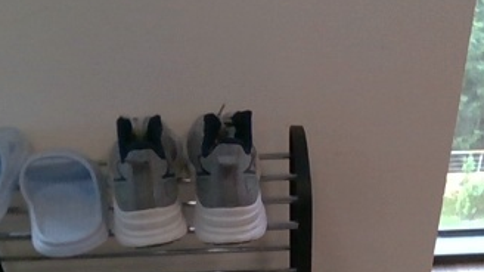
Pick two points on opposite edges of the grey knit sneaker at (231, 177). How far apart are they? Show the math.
Actual span ≈ 7.3 cm
Endpoints: (196, 180), (257, 175)
Span in the image = √((257 − 196)² + (180 − 175)²) = 61 px
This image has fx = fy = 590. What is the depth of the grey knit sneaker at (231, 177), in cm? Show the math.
Depth = focal length × actual span ÷ span in the image = 590 × 7.3 ÷ 61 = 70.6 cm
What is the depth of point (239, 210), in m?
0.699
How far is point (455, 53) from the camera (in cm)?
76.4
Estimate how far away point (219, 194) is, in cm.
68.5
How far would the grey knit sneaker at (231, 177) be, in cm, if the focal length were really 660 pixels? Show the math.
Depth = focal length × actual span ÷ span in the image = 660 × 7.3 ÷ 61 = 79.0 cm
